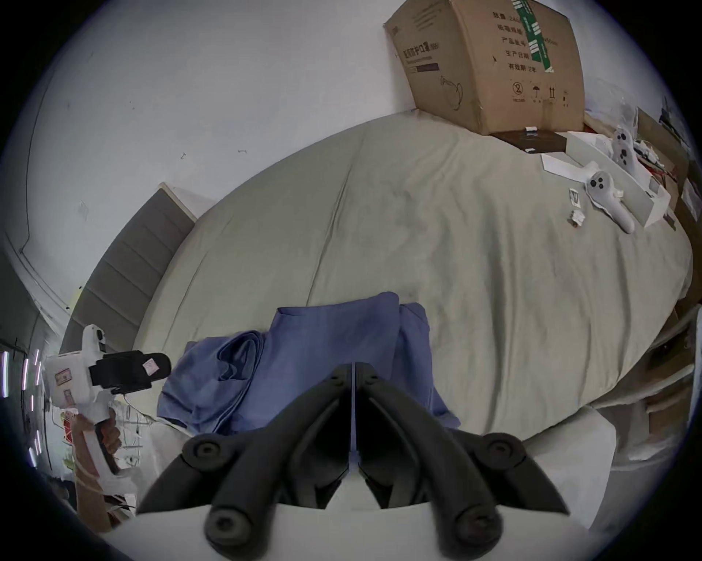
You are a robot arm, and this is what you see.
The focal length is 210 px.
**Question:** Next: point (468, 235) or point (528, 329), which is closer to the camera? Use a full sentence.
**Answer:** Between point (528, 329) and point (468, 235), the nearer to the camera turns out to be point (528, 329).

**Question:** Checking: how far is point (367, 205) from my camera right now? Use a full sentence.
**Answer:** Point (367, 205) lies at roughly 36 cm from the camera.

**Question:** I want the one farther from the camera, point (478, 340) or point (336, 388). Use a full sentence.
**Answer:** Out of point (478, 340) and point (336, 388), the one further from the camera is point (478, 340).

